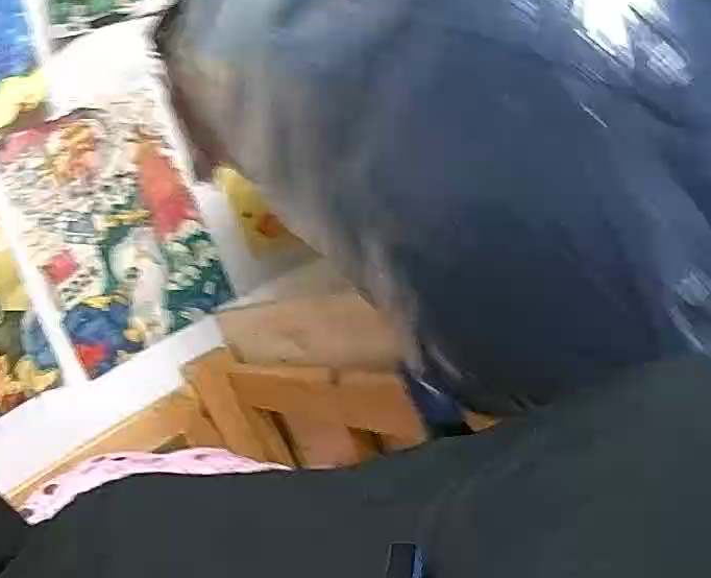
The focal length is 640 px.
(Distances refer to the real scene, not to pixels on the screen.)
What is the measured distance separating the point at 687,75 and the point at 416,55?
0.294 ft

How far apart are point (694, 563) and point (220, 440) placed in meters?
0.847

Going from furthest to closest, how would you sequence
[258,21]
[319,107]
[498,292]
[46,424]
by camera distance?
[46,424]
[258,21]
[319,107]
[498,292]

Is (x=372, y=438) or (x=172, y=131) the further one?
(x=172, y=131)

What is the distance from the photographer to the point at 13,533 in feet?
1.527

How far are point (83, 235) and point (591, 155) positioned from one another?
823mm

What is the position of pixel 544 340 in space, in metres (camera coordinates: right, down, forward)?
(0.060, 0.016, 0.198)

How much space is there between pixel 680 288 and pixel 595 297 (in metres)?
0.026

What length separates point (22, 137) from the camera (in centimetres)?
81.6

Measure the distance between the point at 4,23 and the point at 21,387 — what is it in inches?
20.81

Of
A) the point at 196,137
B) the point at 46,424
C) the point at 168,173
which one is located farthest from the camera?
the point at 168,173

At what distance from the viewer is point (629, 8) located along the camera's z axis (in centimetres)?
17.3

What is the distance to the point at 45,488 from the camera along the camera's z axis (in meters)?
0.650

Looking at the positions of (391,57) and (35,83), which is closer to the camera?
(391,57)

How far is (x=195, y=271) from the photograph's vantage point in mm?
939

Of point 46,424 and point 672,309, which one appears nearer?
point 672,309

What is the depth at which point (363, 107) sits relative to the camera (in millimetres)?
235

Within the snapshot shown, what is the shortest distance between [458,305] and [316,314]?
405 millimetres

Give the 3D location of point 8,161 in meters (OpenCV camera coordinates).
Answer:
(-0.491, -0.196, 0.806)

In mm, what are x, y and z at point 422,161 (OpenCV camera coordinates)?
(22, -43, 215)

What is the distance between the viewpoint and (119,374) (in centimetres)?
87.3

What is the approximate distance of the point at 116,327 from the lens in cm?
87.4

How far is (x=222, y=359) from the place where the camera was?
0.865m
